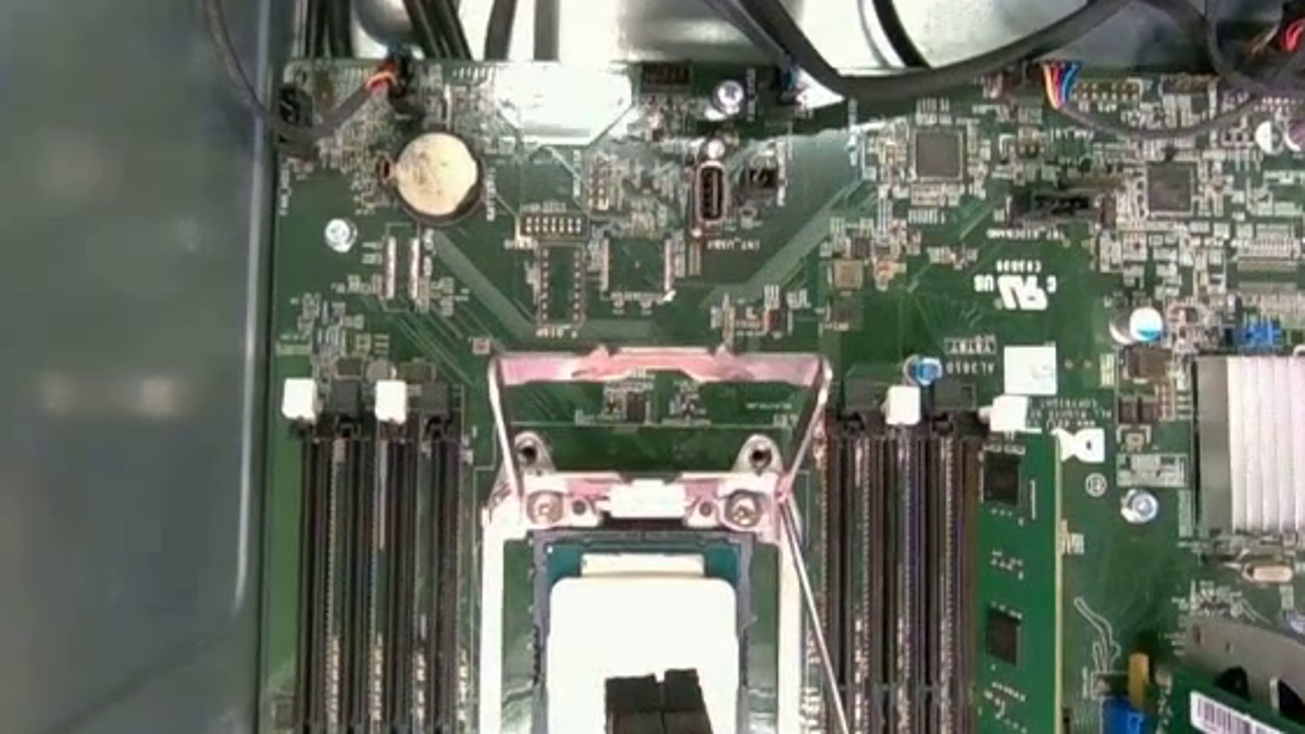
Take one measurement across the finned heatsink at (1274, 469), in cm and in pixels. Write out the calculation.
Actual size ~ 4.1 cm
Edges: (1274, 357), (1274, 532)
Size in the image = 532 - 357 = 175 px
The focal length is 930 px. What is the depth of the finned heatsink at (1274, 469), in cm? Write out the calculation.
Distance from the camera = focal length * actual size / size in the image = 930 * 4.1 / 175 = 21.8 cm
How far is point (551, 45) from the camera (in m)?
0.244
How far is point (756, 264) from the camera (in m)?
0.226
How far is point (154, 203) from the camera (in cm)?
17.1
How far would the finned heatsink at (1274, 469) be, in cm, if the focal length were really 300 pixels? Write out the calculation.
Distance from the camera = focal length * actual size / size in the image = 300 * 4.1 / 175 = 7.0 cm
